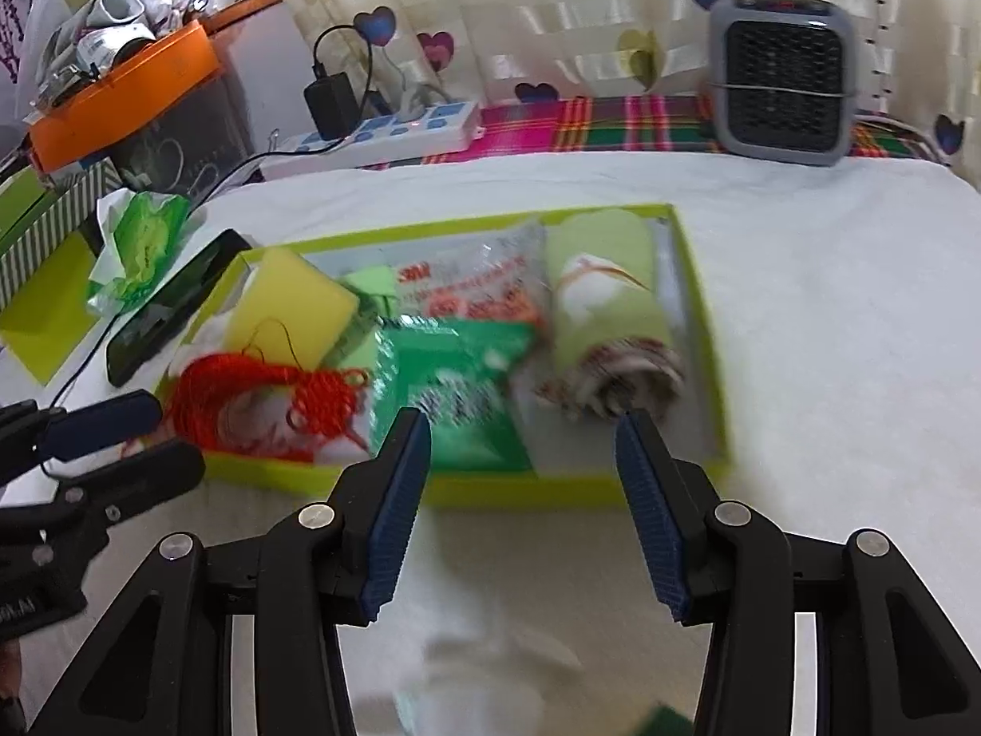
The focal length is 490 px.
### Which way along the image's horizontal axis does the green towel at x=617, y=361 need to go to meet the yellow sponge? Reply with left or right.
left

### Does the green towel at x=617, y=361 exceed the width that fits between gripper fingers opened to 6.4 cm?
no

